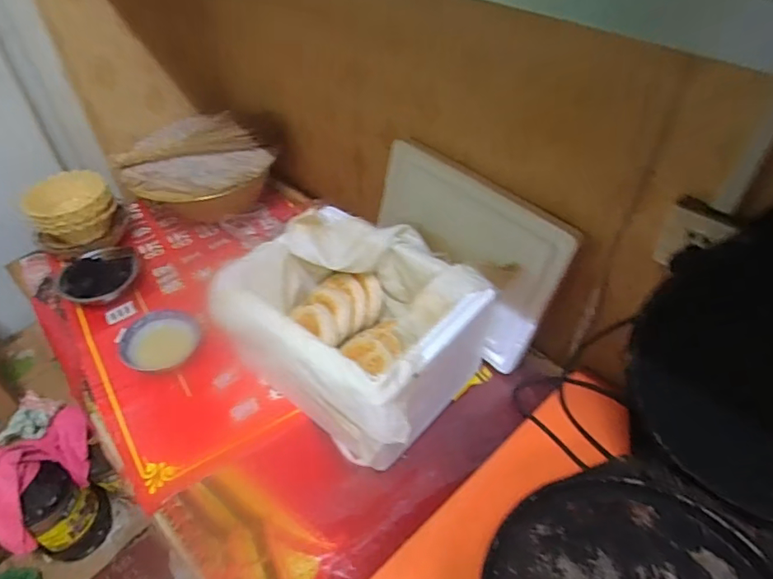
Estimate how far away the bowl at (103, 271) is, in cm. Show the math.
Edges: (57, 284), (139, 270)
Actual size ≈ 18.3 cm
Apparent size = √((139 - 57)² + (284 - 270)²) = 83 px
Focal length ≈ 520 px
Depth = focal length · actual size / apparent size = 520 · 18.3 / 83 = 114.7 cm
